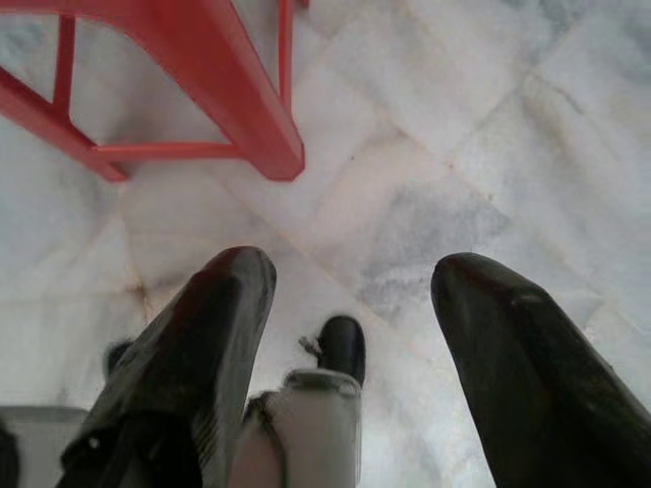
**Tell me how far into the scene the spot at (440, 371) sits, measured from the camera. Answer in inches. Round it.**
The spot at (440, 371) sits about 24 inches away.

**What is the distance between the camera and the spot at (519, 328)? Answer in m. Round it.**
It's about 0.07 metres away.

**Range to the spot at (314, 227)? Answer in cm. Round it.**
It's about 64 centimetres away.

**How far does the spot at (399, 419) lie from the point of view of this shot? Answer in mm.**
That's 613 millimetres.

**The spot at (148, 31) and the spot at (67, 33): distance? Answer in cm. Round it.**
About 40 centimetres.

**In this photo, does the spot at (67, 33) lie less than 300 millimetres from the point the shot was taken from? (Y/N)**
N

